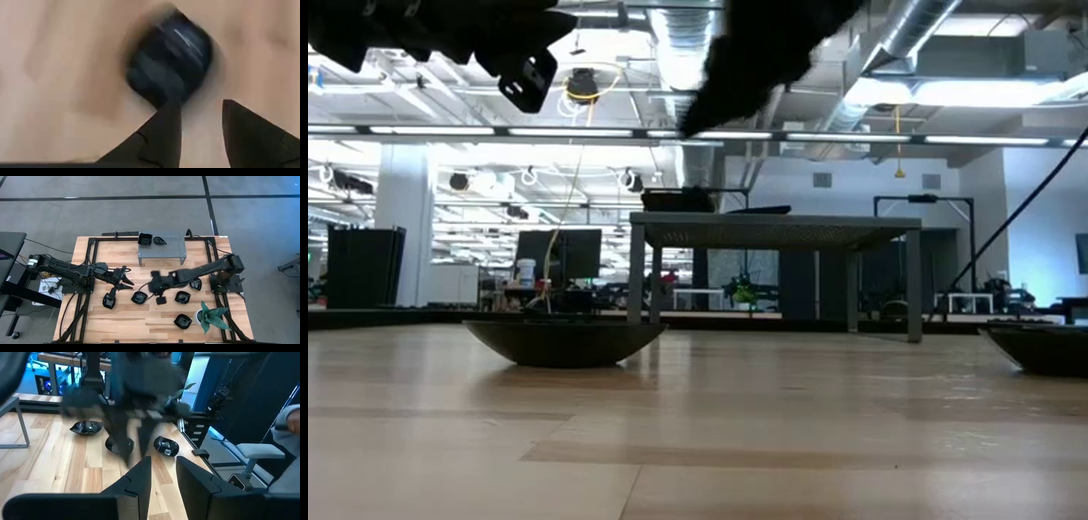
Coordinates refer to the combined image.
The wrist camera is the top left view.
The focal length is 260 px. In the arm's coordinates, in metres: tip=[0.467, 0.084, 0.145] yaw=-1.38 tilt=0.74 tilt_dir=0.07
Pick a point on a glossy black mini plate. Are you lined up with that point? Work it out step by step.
Glossy black mini plate: pixel (170, 67)
Where the gripper would land if lowered straight down: (171, 143)
Error right in the image ≈ -0.004 m
Error up in the image ≈ 0.064 m
Image right, in the arm's axes = (cos(yaw), sin(yaw)) = (cos(-1.38), sin(-1.38)) = (0.190, -0.982)
Image up, in the arm's axes = (-sin(yaw), cos(yaw)) = (0.982, 0.190)
Move = error right × image right + error up × image up = -0.004 × (0.190, -0.982) + 0.064 × (0.982, 0.190) = (0.062, 0.016) m
Goal = tip + move = (0.467, 0.084) + (0.062, 0.016) = (0.529, 0.100) m
Length of the move = √(0.062² + 0.016²) = 0.064 m
Lined up (within 0.02 m)? 0.064 ≥ 0.02, so no
